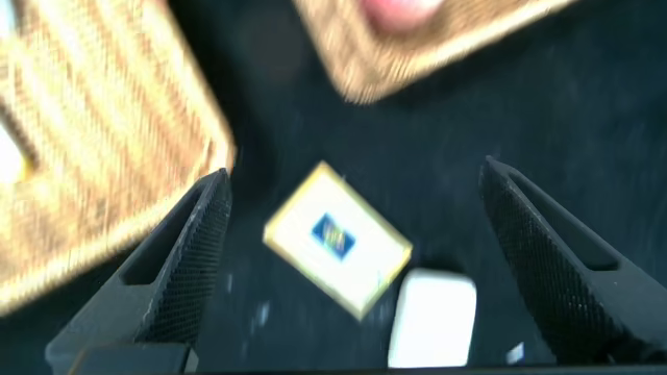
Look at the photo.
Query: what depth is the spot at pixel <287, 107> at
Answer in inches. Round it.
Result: approximately 10 in
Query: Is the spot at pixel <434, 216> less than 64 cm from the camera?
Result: yes
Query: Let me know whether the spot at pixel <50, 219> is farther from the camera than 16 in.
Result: no
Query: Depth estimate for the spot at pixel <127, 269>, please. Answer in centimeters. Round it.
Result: approximately 8 cm
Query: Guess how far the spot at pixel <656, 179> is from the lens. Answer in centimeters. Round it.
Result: approximately 34 cm
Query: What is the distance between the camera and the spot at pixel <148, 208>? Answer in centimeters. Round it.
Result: approximately 22 cm
